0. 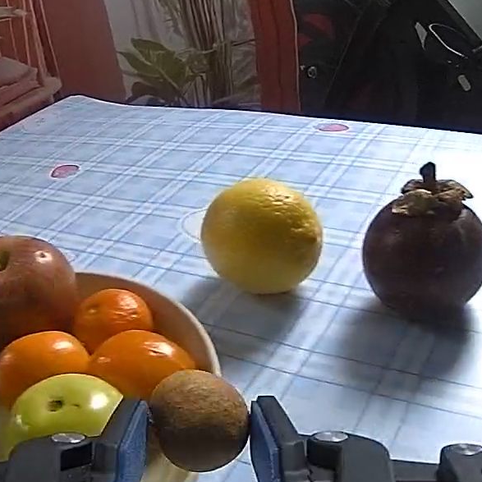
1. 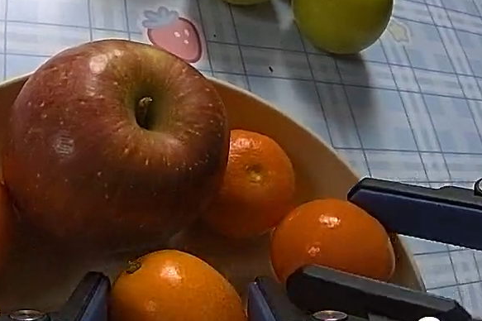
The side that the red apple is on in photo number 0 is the left.
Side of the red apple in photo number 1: left.
